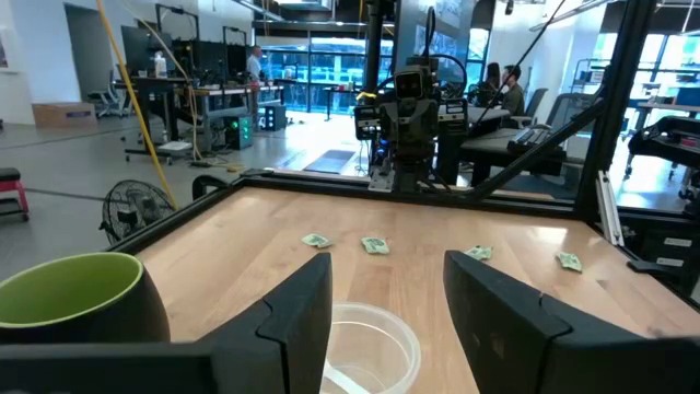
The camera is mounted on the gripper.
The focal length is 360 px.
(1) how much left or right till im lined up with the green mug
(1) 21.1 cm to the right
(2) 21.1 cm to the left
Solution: 2
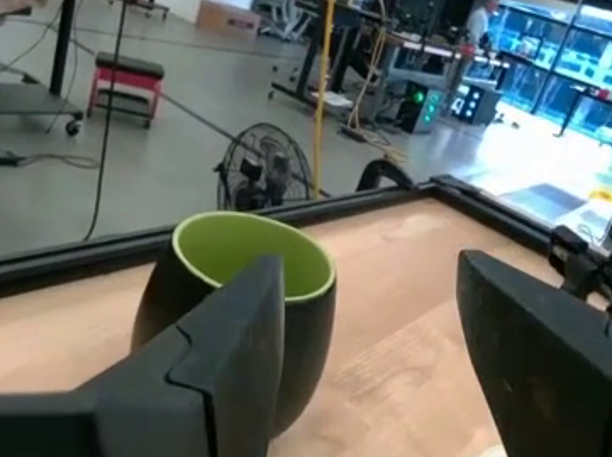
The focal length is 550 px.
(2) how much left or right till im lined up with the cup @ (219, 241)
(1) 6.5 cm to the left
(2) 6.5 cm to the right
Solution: 1
